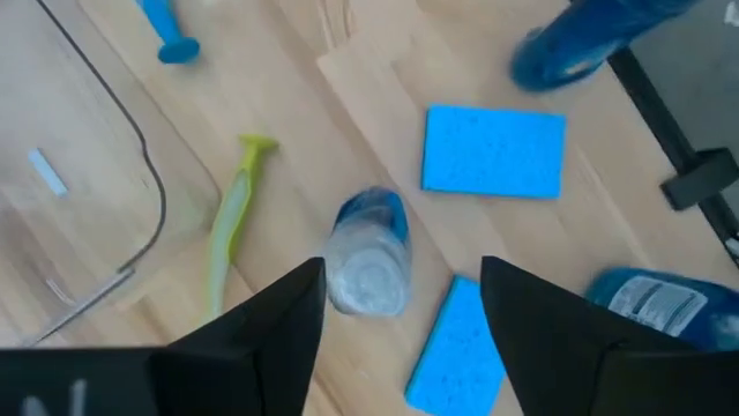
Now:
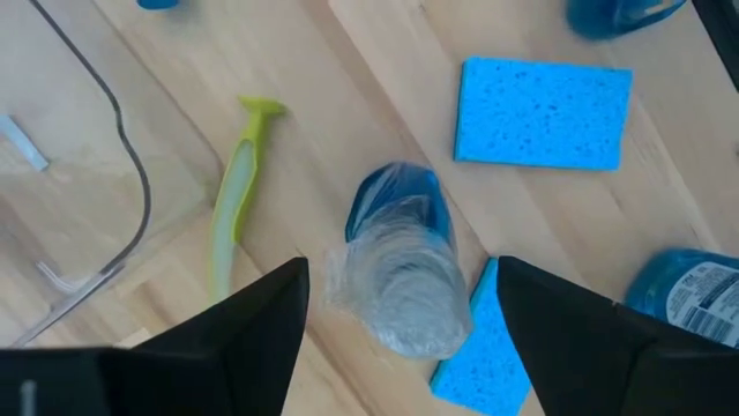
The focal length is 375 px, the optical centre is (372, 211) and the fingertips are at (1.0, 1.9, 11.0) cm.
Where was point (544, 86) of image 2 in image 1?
[495, 128]
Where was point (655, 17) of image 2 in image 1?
[577, 75]
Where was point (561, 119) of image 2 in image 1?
[510, 155]
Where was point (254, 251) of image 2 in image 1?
[245, 271]
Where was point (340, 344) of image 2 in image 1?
[321, 357]
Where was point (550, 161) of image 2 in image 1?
[502, 190]
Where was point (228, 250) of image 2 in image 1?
[222, 268]
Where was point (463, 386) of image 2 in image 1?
[435, 395]
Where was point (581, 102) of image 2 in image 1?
[526, 141]
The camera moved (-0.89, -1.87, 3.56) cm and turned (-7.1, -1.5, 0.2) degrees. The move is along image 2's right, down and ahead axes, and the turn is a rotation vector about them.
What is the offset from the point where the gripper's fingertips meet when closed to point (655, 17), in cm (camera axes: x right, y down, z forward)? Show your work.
In image 1: (577, 75)
Lens distortion: small
Without the rotation = (577, 75) rotated by (7.1, 1.5, -0.2) degrees = (601, 16)
Shift in x = 601 - 655 = -54 px
Pixels from centre = 601 - 372 = 229 px
Depth = (focal length * move right - pixels from centre * move ahead) / shift = (375 * (-0.89) - 229 * 3.56) / (-54) = (-333.75 - 815.24) / (-54) = -1148.99 / (-54) = 21.3 cm
Right of the camera: about 16.3 cm
Down from the camera: about -11.2 cm
From the fingertips = (right, down, depth) - fingertips = (16.3, -11.2, 21.3) - (1.0, 1.9, 11.0) = (15.3, -13.1, 10.3) cm
Between the fingers? no
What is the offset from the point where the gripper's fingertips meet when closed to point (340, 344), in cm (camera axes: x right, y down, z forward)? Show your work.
In image 1: (321, 357)
Lens distortion: small
Without the rotation = (321, 357) rotated by (7.1, 1.5, -0.2) degrees = (333, 305)
Shift in y = 305 - 344 = -39 px
Pixels from centre = 305 - 211 = 94 px
Depth = (focal length * move down - pixels from centre * move ahead) / shift = (375 * (-1.87) - 94 * 3.56) / (-39) = (-701.25 - 334.64) / (-39) = -1035.89 / (-39) = 26.6 cm
Right of the camera = (x - centre x) * depth / focal length = (340 - 372) * 26.6 / 375 = -2.3 cm
Down from the camera = (y - centre y) * depth / focal length = (344 - 211) * 26.6 / 375 = 9.4 cm
From the fingertips = (right, down, depth) - fingertips = (-2.3, 9.4, 26.6) - (1.0, 1.9, 11.0) = (-3.3, 7.5, 15.6) cm
Between the fingers? no
